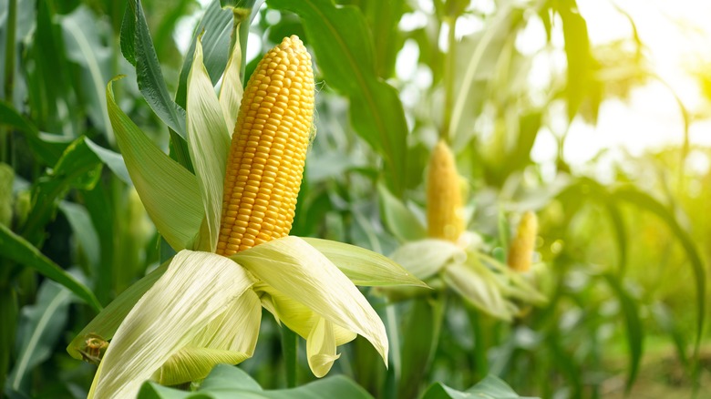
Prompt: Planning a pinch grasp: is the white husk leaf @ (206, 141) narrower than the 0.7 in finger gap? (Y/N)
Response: N

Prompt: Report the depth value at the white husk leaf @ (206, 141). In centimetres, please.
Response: roughly 59.4 cm

